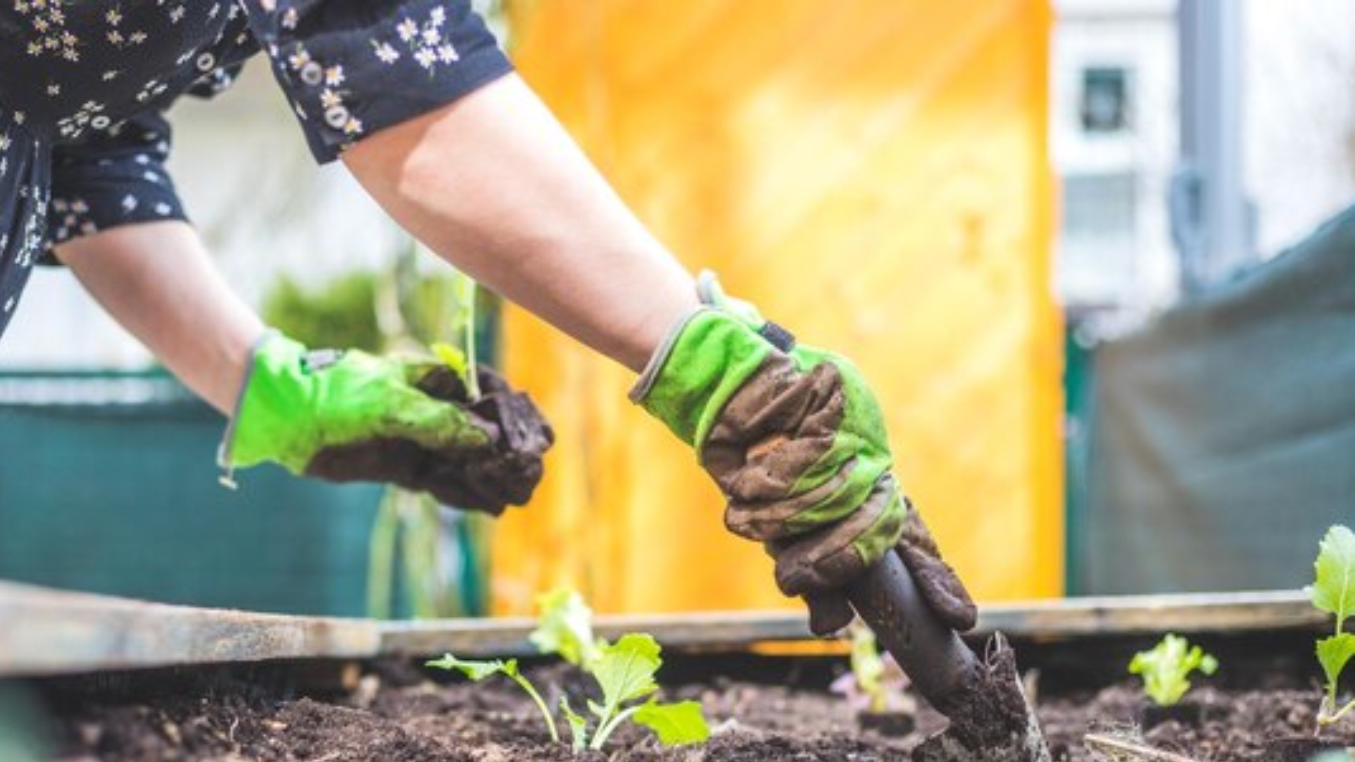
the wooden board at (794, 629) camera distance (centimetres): 164.9
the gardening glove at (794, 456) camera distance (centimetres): 118.6
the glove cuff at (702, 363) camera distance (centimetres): 117.9
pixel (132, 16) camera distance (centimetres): 132.1
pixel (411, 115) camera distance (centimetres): 113.3
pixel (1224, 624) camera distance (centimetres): 157.9
